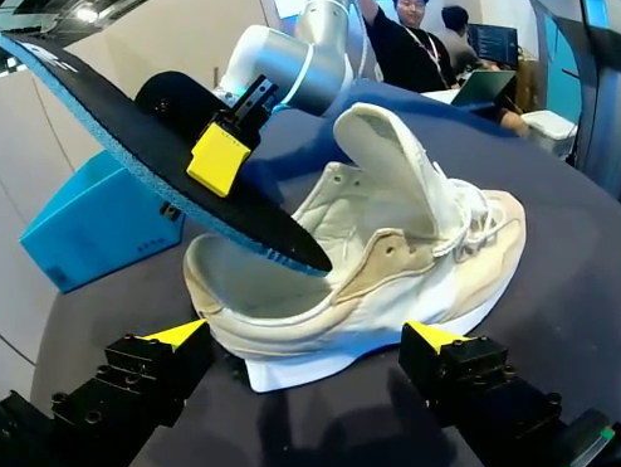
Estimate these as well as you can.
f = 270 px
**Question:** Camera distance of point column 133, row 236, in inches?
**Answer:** 12.8

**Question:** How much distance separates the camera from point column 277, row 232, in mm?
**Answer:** 124

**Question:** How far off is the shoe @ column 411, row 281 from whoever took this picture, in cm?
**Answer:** 13.9

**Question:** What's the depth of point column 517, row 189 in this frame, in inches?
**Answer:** 11.0

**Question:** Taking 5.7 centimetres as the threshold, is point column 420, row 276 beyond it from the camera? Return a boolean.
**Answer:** true

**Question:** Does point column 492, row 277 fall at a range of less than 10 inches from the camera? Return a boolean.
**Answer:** true

